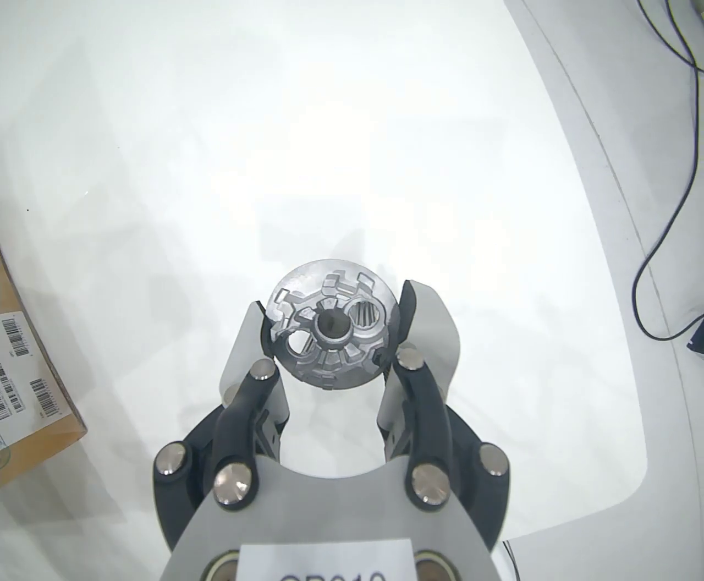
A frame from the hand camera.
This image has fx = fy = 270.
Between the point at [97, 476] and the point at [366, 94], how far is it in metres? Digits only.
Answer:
0.393
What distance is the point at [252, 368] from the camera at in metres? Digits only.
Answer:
0.088
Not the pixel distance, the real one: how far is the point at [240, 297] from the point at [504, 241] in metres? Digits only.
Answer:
0.173
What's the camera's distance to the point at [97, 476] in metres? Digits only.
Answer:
0.237
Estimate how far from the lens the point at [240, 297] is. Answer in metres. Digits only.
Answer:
0.185
